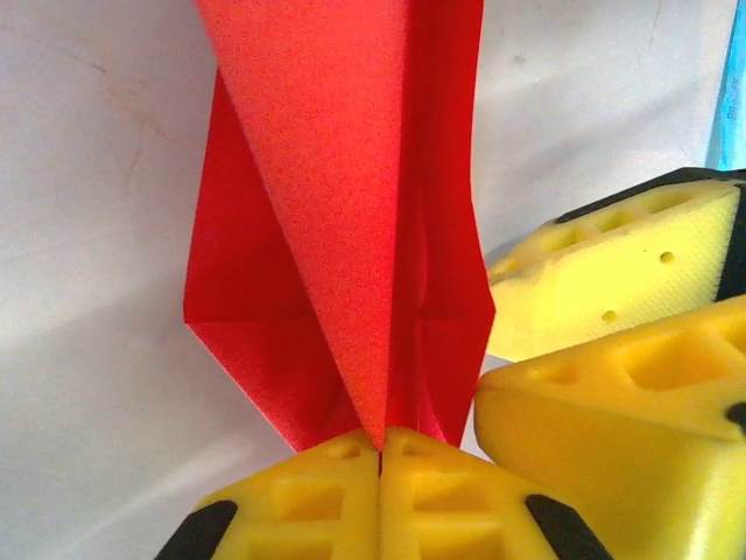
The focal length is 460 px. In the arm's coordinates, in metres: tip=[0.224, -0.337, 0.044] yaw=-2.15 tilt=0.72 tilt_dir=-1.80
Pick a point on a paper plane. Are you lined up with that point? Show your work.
Paper plane: at (350, 222)
Where the gripper would land if lowered straight down: (324, 411)
Gap right in the picture ≈ -0.005 m (as if seen from straight overhead; perspective puts the point's pixel right of the landing spot)
Gap up in the picture ≈ 0.047 m
Picture right, in the arm's axes = (cos(yaw), sin(yaw)) = (cos(-2.15), sin(-2.15)) = (-0.547, -0.837)
Picture up, in the arm's axes = (-sin(yaw), cos(yaw)) = (0.837, -0.547)
Move = gap right × picture right + gap up × picture up = -0.005 × (-0.547, -0.837) + 0.047 × (0.837, -0.547) = (0.042, -0.022) m
Target = tip + move = (0.224, -0.337) + (0.042, -0.022) = (0.266, -0.359) m
Distance to move = √(0.042² + (-0.022)²) = 0.047 m
Lined up (within 0.02 m)? 0.047 ≥ 0.02, so no
